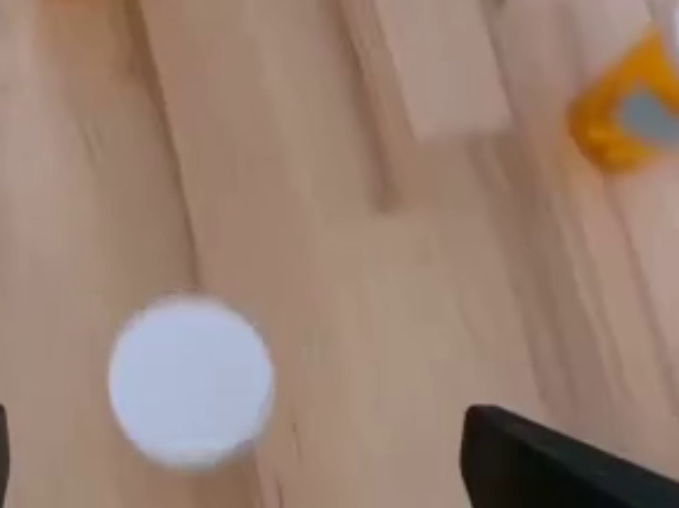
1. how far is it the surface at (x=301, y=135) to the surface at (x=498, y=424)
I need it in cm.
Approx. 21.3 centimeters.
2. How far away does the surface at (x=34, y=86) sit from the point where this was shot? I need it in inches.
Approx. 11.0 inches.
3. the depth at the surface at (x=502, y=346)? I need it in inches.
Approx. 11.8 inches.
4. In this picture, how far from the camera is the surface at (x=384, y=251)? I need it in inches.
Approx. 11.7 inches.
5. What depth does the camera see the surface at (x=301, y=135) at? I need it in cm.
Approx. 30.2 centimeters.
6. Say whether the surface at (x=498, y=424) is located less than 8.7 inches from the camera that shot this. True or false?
True.
